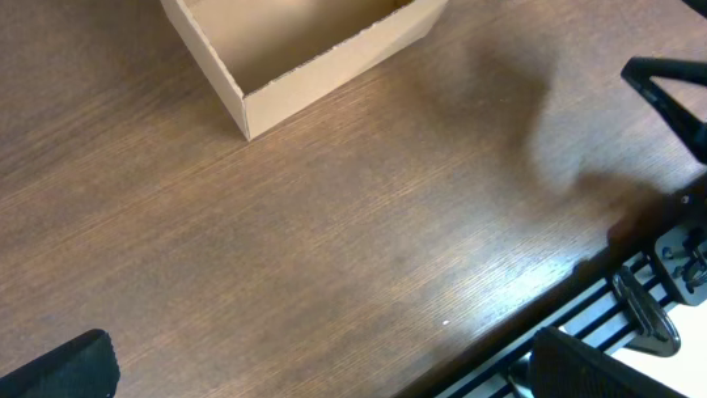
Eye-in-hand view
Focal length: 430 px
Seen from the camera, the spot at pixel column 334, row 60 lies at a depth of 11.8in.
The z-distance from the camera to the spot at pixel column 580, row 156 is 16.5in.
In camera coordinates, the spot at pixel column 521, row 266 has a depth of 15.5in.
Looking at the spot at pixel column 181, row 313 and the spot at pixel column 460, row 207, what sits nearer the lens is the spot at pixel column 181, row 313.
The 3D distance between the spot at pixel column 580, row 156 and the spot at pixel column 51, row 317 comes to 19.0in.
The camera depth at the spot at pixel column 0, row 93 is 12.8in.
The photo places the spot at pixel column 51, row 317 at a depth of 12.4in.
